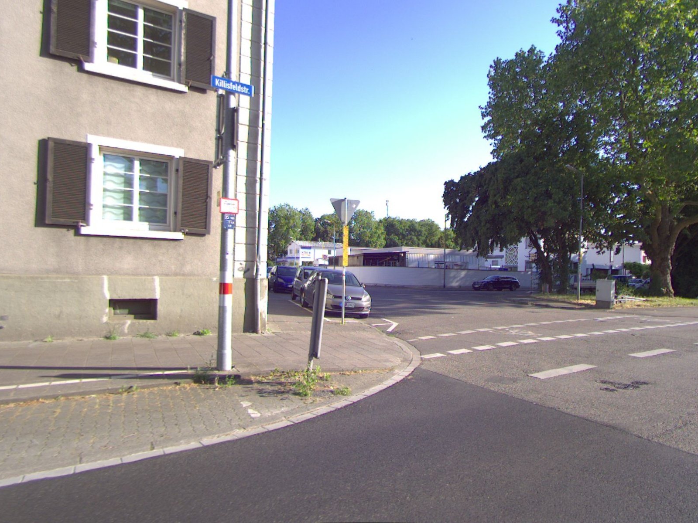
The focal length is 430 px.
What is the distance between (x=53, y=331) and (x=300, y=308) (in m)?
7.26

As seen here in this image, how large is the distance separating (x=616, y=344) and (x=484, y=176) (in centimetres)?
1928

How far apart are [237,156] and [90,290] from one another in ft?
12.1

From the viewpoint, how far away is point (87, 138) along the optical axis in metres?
7.94

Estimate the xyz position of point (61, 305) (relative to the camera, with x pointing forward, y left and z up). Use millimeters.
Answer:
(7725, 4981, -745)

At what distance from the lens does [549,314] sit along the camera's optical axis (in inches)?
548

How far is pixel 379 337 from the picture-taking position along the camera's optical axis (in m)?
9.33

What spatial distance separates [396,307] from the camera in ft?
50.4

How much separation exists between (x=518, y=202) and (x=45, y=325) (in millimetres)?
21822

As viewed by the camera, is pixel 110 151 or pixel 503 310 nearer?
pixel 110 151

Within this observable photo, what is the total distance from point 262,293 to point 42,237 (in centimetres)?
397

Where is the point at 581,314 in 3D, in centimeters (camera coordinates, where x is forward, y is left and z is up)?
(1400, -780, -173)

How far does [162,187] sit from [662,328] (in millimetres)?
12554

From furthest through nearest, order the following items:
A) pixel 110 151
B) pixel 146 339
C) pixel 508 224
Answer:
pixel 508 224
pixel 110 151
pixel 146 339

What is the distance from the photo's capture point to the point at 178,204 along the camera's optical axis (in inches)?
339

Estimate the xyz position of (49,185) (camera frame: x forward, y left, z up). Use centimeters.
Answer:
(764, 513, 125)

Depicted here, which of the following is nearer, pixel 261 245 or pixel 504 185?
pixel 261 245

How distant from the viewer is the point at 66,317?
776cm

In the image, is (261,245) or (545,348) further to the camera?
(261,245)

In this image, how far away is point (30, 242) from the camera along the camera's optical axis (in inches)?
299

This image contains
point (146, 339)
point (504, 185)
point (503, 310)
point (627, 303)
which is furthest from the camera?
point (504, 185)

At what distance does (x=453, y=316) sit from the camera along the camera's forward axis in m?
13.0

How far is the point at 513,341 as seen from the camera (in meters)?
8.90
